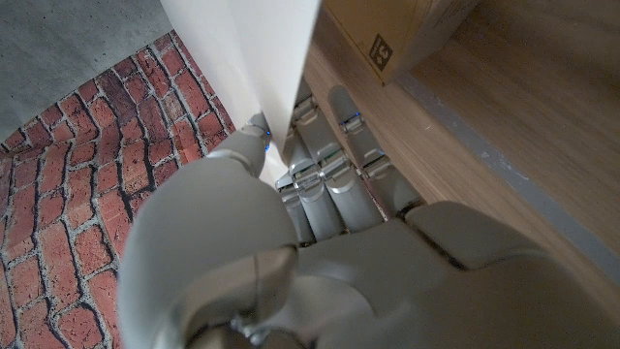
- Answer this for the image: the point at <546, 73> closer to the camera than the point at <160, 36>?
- yes
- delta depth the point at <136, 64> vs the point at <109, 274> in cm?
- The point at <136, 64> sits 25.7 cm further back.
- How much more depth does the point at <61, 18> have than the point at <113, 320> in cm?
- About 20.7 cm further away.
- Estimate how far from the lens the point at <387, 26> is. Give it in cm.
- 14.1 cm or so.
